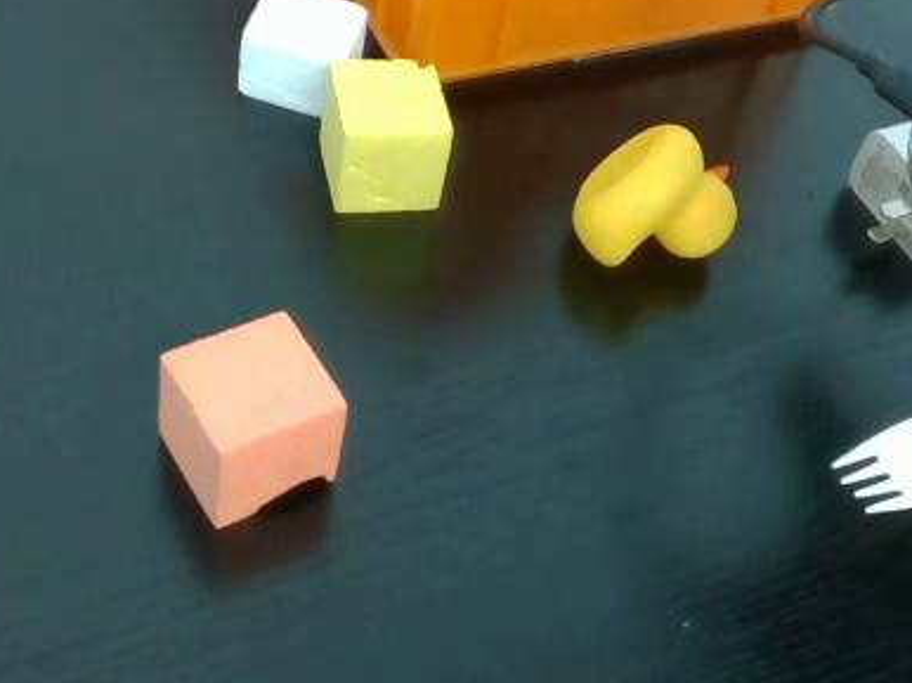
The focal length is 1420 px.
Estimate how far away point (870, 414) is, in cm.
46.2
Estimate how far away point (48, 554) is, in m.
0.371
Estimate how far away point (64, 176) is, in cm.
45.7
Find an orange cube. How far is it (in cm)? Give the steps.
Position in the image: (249, 402)
Opposite edges: (171, 451), (333, 379)
Span in pixels = sqrt((333 - 171)^2 + (451 - 379)^2) = 177 px
Actual span: about 5.0 cm
Distance = focal length * actual span / span in pixels = 1420 * 5.0 / 177 = 40.1 cm
